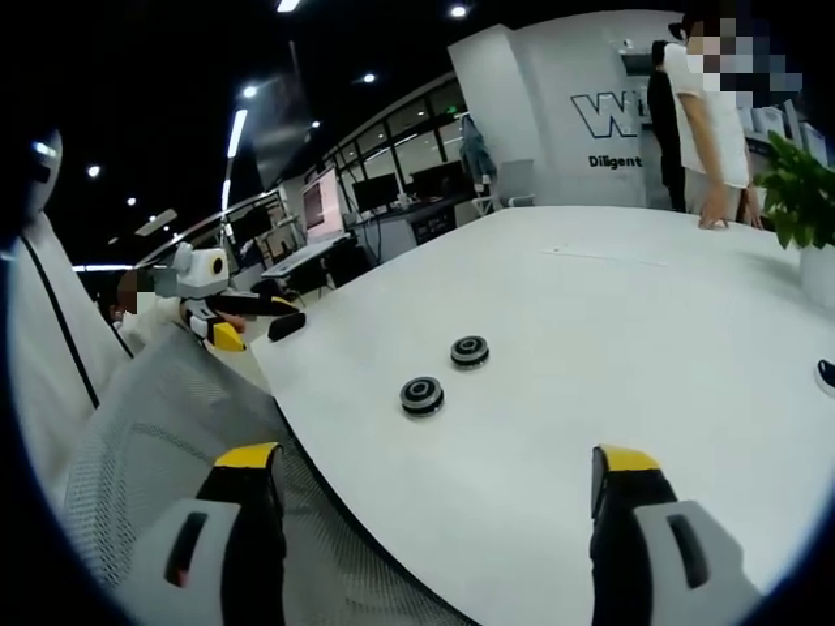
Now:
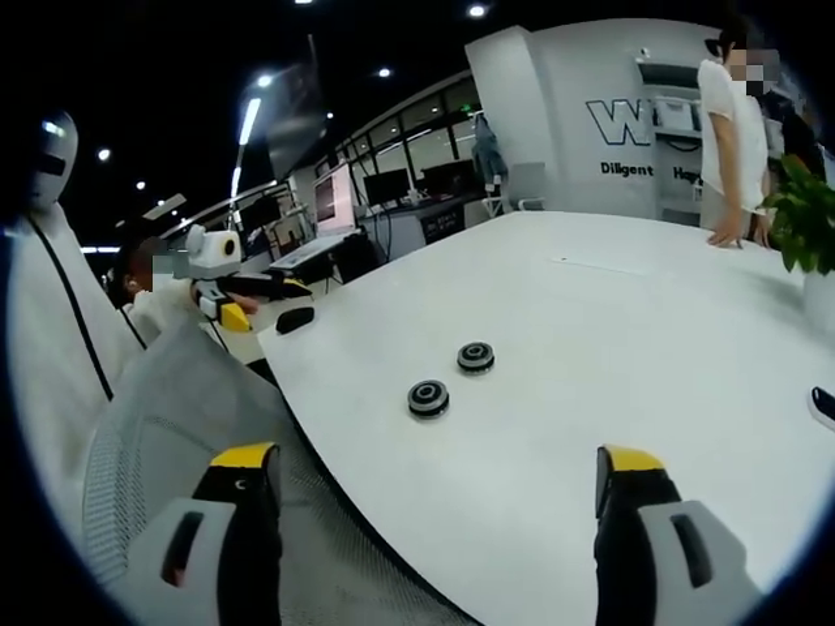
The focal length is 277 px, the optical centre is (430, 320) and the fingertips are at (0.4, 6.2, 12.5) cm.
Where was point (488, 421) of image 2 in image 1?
[484, 416]
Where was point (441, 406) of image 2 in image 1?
[435, 403]
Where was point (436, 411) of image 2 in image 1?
[431, 409]
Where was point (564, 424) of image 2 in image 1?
[562, 416]
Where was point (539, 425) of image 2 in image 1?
[537, 418]
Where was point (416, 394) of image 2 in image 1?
[409, 391]
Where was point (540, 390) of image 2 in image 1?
[537, 382]
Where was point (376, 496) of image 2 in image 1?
[370, 499]
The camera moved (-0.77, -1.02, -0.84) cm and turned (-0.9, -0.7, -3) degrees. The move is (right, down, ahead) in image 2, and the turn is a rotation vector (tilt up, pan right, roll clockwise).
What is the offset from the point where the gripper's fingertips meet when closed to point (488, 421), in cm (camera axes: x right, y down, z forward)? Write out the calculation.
Same point in image 1: (484, 416)
Lens distortion: small
Without the rotation = (484, 416) rotated by (0.9, 0.7, 3) degrees = (482, 414)
Shift in y = 414 - 421 = -7 px, too small to triangulate
Depth ~ 24.8 cm
Right of the camera ~ 5.6 cm
Down from the camera ~ 9.7 cm
Offset = (right, down, depth) - fingertips = (5.6, 9.7, 24.8) - (0.4, 6.2, 12.5) = (5.2, 3.5, 12.3) cm
Would closing now pinch that exact spot? no
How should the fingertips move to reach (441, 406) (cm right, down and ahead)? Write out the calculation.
Same point in image 1: (435, 403)
Lens distortion: small
Without the rotation = (435, 403) rotated by (0.9, 0.7, 3) degrees = (434, 399)
Shift in x = 434 - 441 = -7 px, too small to triangulate
Depth ~ 26.6 cm
Right of the camera ~ 1.1 cm
Down from the camera ~ 8.6 cm
Offset = (right, down, depth) - fingertips = (1.1, 8.6, 26.6) - (0.4, 6.2, 12.5) = (0.7, 2.4, 14.1) cm
Would closing now pinch that exact spot? no
